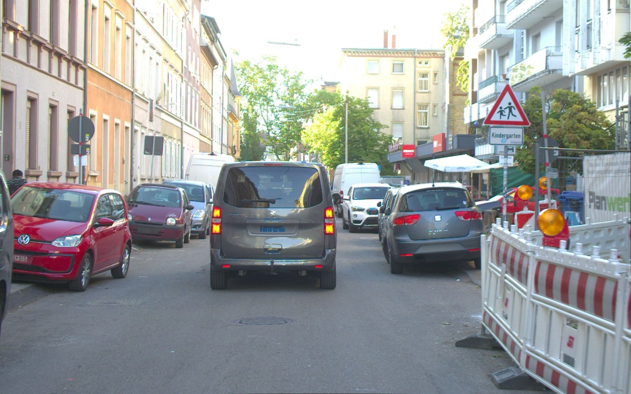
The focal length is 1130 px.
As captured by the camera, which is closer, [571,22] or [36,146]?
[36,146]

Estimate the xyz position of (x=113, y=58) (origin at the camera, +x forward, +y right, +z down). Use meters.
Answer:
(37.78, -6.70, -4.49)

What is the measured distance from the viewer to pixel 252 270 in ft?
50.8

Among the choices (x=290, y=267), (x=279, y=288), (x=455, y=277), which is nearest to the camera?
(x=290, y=267)

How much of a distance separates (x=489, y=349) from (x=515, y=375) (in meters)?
1.92

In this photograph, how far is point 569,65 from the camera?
41775 millimetres

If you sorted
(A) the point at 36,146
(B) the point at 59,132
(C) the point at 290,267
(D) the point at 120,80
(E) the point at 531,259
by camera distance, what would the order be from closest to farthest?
(E) the point at 531,259, (C) the point at 290,267, (A) the point at 36,146, (B) the point at 59,132, (D) the point at 120,80

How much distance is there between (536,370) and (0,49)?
57.6 ft

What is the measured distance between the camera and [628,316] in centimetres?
662

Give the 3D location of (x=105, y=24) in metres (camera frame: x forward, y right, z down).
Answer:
(36.28, -6.71, -5.40)

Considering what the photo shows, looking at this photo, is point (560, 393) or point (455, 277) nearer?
point (560, 393)

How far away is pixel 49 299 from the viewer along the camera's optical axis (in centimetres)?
1537

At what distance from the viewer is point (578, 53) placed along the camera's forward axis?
128 ft

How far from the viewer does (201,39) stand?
7154cm

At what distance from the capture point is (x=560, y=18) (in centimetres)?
4573

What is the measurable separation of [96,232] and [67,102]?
14.7 meters

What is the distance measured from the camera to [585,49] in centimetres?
3842

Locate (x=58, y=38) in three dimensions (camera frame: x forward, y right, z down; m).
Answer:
(29.12, -6.59, -3.96)

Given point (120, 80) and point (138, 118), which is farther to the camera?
point (138, 118)

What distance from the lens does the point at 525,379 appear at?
8.63 m

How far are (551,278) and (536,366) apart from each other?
0.69m

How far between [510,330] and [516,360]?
0.64 meters

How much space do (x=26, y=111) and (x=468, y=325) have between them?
15.7 m
